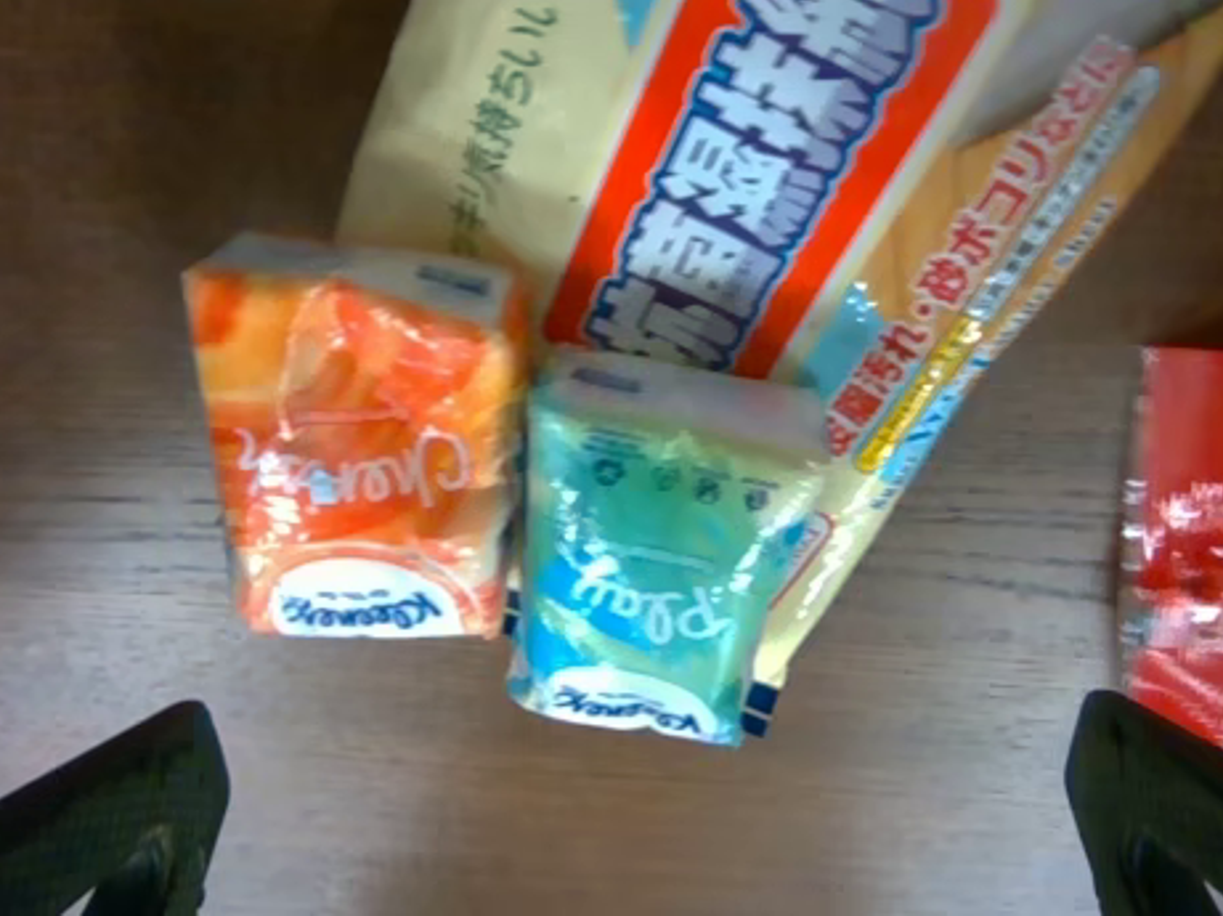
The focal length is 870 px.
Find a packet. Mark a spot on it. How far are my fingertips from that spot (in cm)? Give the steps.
Where the fingertips would meet: pixel (644, 745), depth ≈ 9.5 cm
Packet: pixel (359, 343), depth ≈ 14.1 cm
Forward = object depth - fingertip depth = 14.1 - 9.5 = 4.6 cm
Right of the fingertips ≈ -4.7 cm
Down from the fingertips ≈ -4.9 cm
Straight-line distance = √(forward² + right² + down²) = √(4.6² + (-4.7)² + (-4.9)²) = 8.2 cm
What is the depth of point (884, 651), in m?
0.22
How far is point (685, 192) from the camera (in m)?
0.15
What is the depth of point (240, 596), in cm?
16.3
